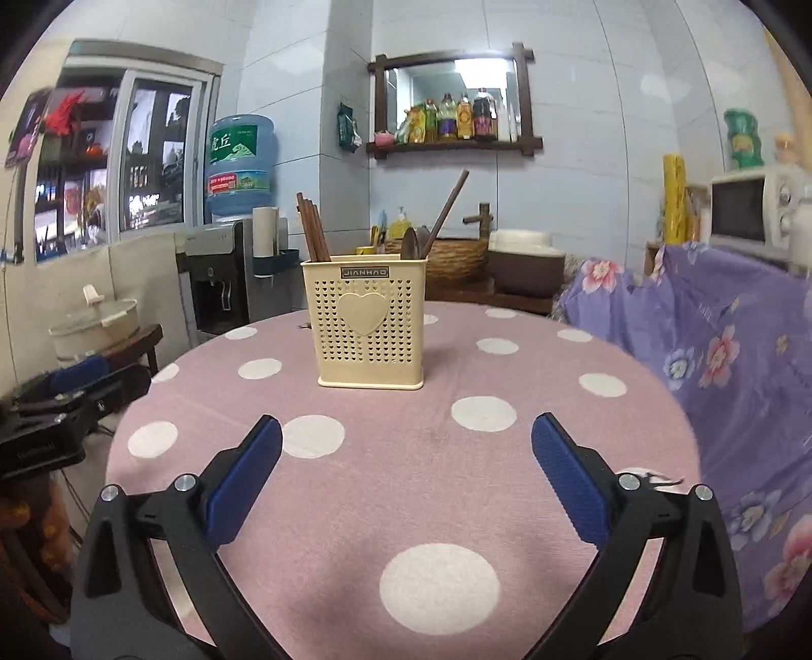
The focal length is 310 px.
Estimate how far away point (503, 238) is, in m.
0.82
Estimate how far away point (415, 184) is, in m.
1.30
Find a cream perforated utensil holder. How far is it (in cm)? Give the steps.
Position in the image: (365, 301)
Edges: (310, 319), (423, 322)
Size in pixels = sqrt((423 - 310)^2 + (322 - 319)^2) = 113 px
Physical size ≈ 13.0 cm
Distance from the camera = focal length * physical size / size in pixels = 310 * 13.0 / 113 = 35.7 cm
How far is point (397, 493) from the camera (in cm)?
21.8
